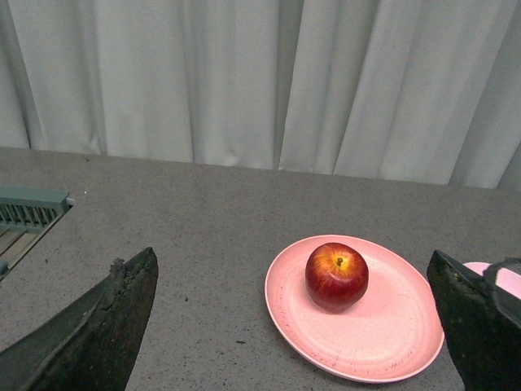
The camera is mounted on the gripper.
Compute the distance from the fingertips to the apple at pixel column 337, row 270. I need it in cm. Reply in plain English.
I'd put it at 31.0 cm.
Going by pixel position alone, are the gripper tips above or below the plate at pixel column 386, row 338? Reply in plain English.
In the picture, the gripper tips are above the plate at pixel column 386, row 338.
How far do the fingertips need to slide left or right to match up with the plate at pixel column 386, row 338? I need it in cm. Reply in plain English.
14.5 cm to the right or so.
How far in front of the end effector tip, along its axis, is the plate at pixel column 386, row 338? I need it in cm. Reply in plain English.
Looks like 17.8 cm.
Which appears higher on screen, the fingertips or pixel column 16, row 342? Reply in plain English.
In the camera image, the fingertips appear higher than pixel column 16, row 342.
